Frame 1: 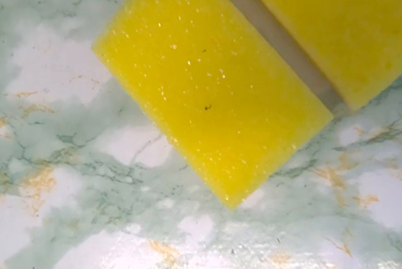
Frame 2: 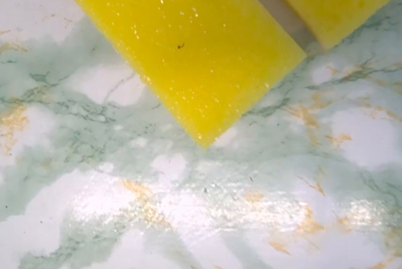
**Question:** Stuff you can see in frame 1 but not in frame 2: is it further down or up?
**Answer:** Up.

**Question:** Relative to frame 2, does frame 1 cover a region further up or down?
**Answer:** Up.

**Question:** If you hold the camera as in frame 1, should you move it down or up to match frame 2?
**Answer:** Down.

